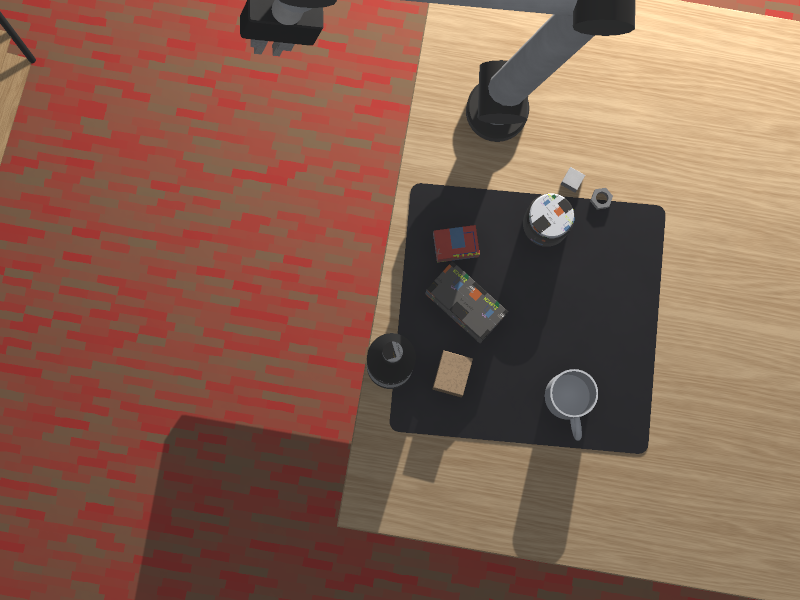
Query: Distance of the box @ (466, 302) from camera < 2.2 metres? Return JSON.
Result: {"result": false}
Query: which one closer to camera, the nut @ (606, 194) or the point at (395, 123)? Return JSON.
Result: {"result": "nut @ (606, 194)"}
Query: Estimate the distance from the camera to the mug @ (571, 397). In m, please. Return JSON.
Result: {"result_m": 2.97}
